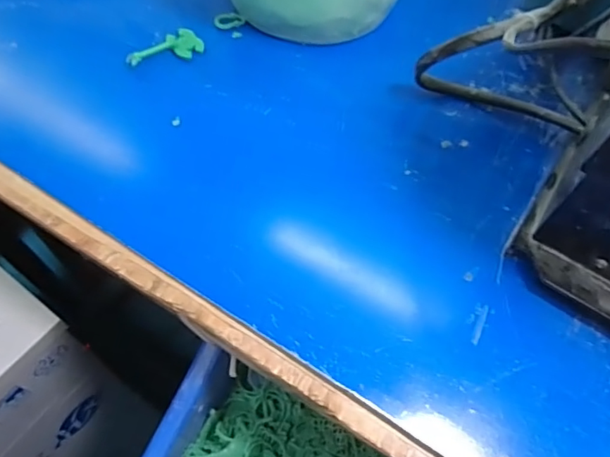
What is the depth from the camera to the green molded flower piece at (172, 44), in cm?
32.4
